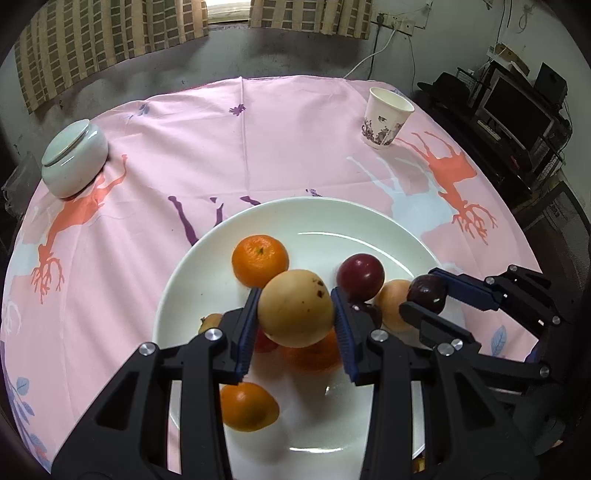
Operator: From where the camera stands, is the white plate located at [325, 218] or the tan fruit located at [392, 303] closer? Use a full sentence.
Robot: Comparing the white plate located at [325, 218] and the tan fruit located at [392, 303], the smaller distance from the camera belongs to the tan fruit.
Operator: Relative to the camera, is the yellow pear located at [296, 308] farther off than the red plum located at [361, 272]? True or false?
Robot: false
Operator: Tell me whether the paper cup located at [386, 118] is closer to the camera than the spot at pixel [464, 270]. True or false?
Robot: false
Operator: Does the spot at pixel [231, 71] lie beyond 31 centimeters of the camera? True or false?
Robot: true
